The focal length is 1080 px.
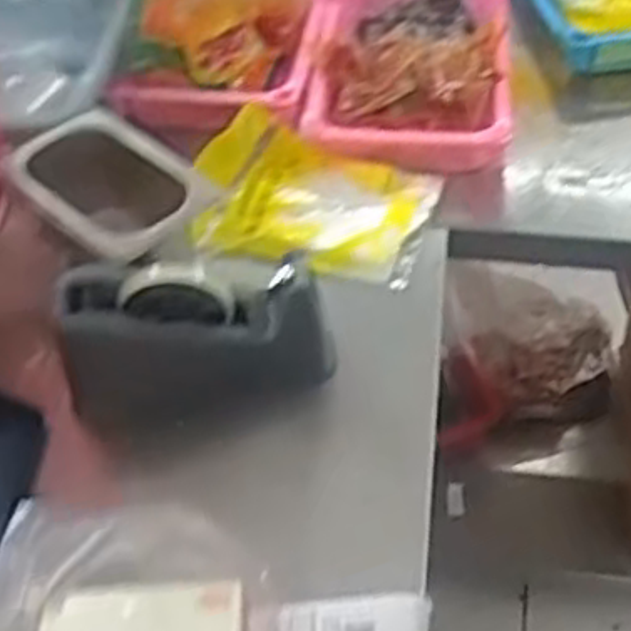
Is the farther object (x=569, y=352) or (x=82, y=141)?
(x=569, y=352)

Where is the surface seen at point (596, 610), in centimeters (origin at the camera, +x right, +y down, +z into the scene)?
(40.4, 42.4, 152.4)

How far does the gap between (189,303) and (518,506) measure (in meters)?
0.851

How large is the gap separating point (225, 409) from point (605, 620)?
2.993 ft

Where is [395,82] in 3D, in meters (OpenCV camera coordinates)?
(0.075, -0.218, 1.001)

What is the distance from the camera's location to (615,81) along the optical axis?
107.2cm

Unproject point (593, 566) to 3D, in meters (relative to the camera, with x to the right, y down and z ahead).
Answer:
(0.403, 0.365, 1.540)

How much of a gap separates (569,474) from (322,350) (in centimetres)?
81.5

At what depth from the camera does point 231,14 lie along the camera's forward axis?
1.085 m

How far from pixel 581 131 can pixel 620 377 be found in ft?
1.958

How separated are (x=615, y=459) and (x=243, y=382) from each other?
874mm

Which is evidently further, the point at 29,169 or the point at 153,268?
the point at 29,169

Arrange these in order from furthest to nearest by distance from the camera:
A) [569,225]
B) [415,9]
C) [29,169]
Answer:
[415,9] > [569,225] > [29,169]

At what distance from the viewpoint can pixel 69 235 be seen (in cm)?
88.7

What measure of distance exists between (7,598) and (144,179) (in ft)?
1.739

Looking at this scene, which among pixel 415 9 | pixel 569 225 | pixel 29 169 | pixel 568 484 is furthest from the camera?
pixel 568 484

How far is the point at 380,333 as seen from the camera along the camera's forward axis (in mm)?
900

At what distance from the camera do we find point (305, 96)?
3.368 feet

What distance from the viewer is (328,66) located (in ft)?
3.516

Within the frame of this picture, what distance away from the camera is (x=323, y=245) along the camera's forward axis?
3.062ft

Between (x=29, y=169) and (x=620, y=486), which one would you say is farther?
(x=620, y=486)

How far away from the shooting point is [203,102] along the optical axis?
1.033 meters

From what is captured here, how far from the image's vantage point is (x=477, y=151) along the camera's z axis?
98.4 cm
